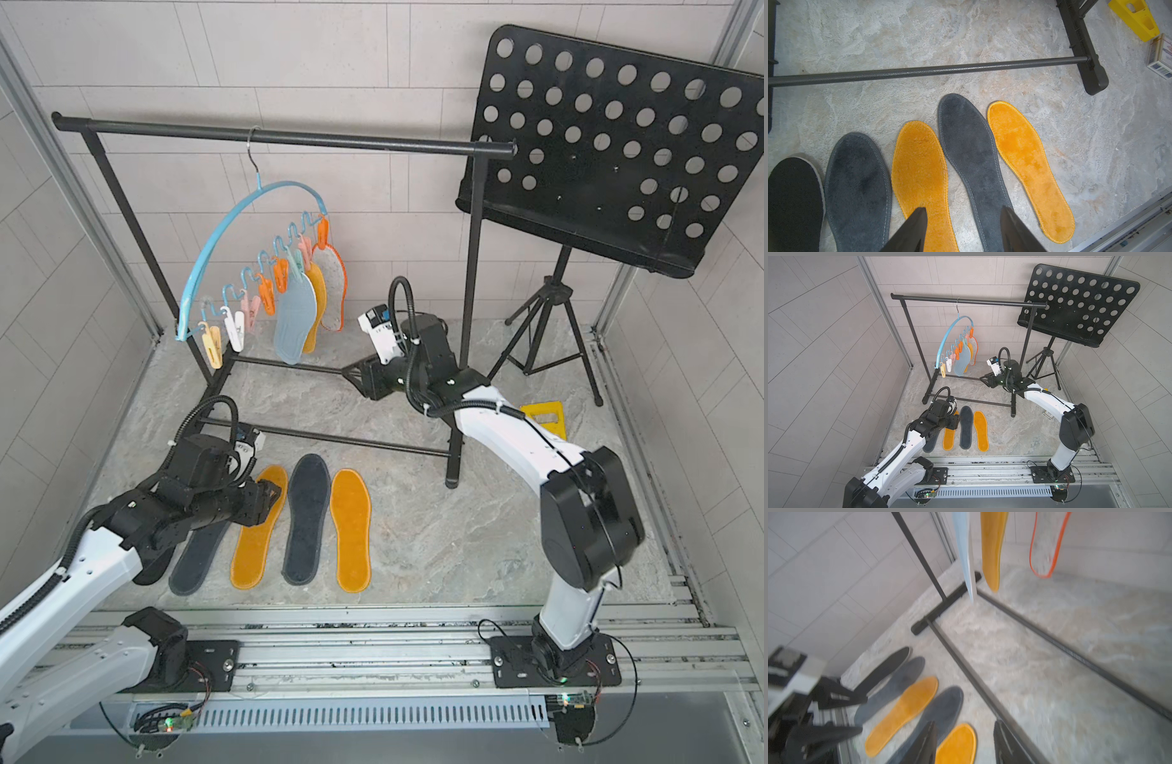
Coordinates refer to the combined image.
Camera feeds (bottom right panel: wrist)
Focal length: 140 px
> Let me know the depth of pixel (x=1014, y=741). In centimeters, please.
7.2 cm.
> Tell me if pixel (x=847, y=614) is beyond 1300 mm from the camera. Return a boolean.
False
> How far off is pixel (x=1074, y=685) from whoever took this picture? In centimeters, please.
It's 26.7 cm away.
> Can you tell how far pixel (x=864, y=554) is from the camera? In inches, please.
The camera is 20.0 in from pixel (x=864, y=554).
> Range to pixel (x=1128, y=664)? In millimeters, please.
The depth is 252 mm.
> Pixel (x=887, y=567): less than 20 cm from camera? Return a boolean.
False
